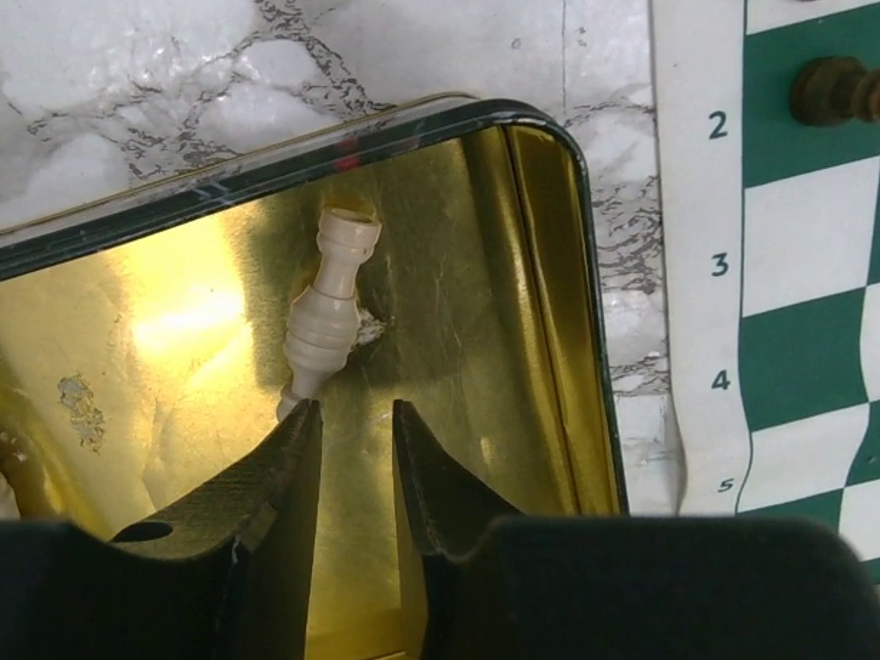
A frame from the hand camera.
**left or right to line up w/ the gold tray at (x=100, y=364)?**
left

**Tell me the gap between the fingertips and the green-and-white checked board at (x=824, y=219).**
13.5 centimeters

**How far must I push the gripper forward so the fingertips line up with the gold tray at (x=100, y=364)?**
1.8 centimeters

